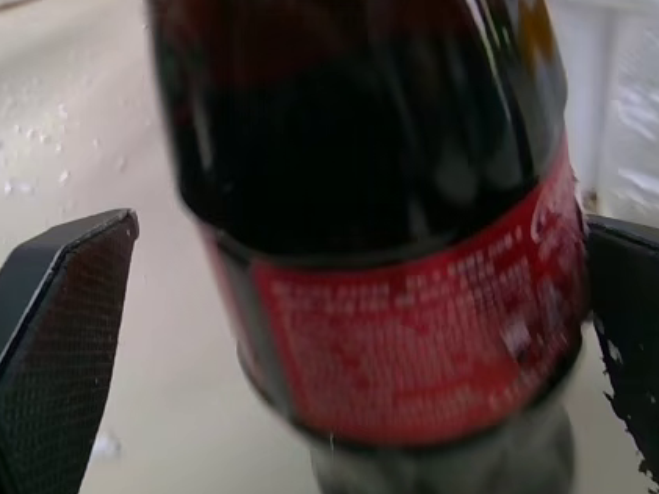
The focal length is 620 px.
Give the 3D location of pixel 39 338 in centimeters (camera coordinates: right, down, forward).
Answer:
(-3.1, 1.0, 6.4)

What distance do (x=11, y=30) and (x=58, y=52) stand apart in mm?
71

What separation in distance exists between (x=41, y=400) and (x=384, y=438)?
0.044 m

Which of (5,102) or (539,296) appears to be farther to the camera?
(5,102)

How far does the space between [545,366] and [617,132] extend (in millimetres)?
91

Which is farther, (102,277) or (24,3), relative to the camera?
(24,3)

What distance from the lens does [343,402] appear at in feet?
0.271

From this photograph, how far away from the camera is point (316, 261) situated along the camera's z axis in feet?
0.232

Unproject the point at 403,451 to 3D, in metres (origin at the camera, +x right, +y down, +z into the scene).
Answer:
(0.010, 0.028, 0.088)

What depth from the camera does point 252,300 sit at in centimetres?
8.0

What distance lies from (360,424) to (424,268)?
0.084 ft

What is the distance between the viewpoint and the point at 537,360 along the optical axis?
8.6cm

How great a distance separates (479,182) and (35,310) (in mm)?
51

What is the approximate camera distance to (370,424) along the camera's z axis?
8.4cm

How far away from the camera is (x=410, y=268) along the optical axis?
71 millimetres

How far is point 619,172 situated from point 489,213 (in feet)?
0.354

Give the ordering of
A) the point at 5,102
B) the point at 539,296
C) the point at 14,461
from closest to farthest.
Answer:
1. the point at 14,461
2. the point at 539,296
3. the point at 5,102

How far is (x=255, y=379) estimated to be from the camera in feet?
0.305

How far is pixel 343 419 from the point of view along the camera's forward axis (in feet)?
0.278

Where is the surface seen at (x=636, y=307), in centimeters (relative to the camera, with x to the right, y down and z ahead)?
(3.8, 0.7, 8.3)

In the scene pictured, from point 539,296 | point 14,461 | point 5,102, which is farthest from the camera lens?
point 5,102

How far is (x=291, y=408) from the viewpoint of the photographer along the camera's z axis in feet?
0.292

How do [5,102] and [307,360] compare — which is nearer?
[307,360]
